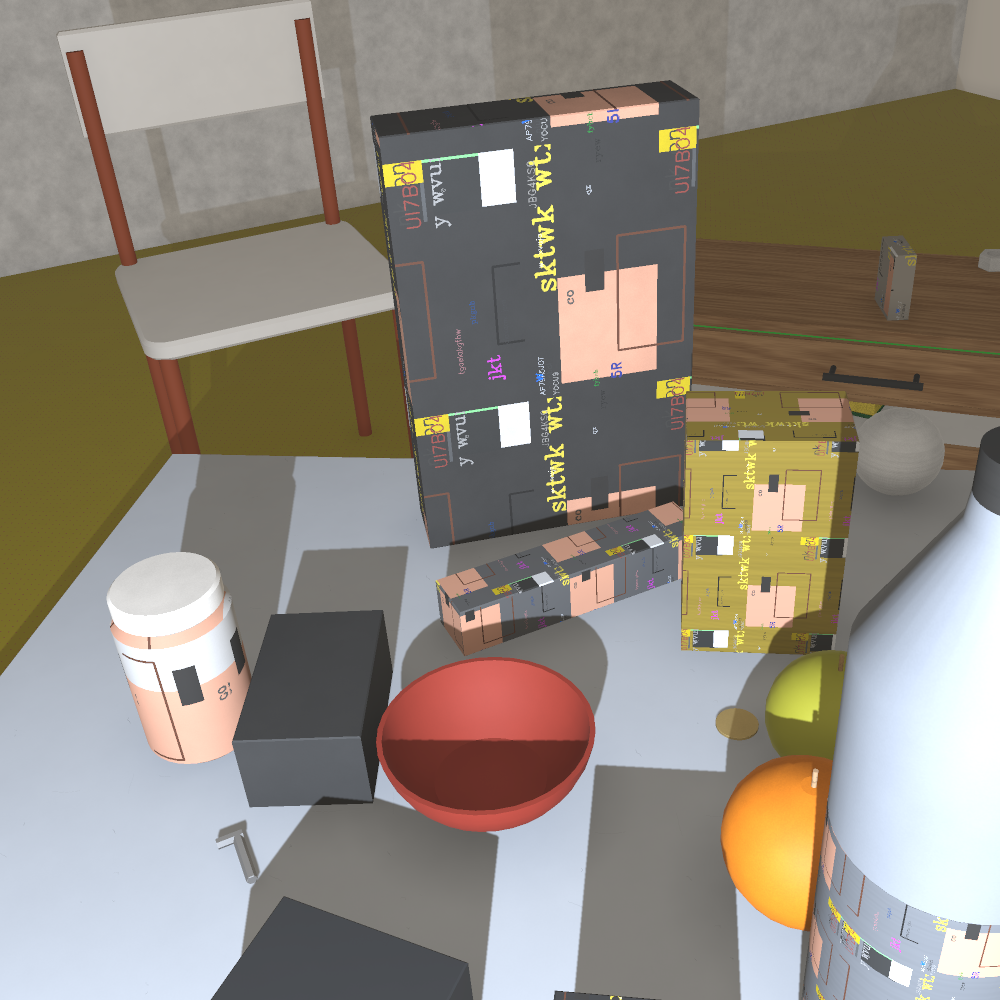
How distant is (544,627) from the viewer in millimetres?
750

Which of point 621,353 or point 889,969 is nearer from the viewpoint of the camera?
point 889,969

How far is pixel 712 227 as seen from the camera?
326.1cm

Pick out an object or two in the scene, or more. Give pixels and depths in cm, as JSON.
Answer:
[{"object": "box", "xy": [765, 519], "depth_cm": 65.9}]

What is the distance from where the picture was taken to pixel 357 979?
0.47 m

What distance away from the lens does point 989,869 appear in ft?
1.15

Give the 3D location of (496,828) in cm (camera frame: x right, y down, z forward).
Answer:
(-0.2, 17.1, 57.7)

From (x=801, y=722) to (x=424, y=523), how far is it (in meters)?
0.36

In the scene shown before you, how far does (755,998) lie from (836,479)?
0.28 metres

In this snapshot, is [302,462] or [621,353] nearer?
[621,353]

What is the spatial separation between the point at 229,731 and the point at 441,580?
0.557 ft

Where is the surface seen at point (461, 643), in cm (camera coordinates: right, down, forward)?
(-2.5, 9.4, 72.9)

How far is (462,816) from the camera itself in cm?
56.6

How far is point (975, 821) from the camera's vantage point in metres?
0.34

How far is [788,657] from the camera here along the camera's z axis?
0.71m

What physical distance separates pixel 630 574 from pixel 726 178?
3.15 meters

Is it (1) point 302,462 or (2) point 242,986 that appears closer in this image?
(2) point 242,986

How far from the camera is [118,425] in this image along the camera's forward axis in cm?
246.2
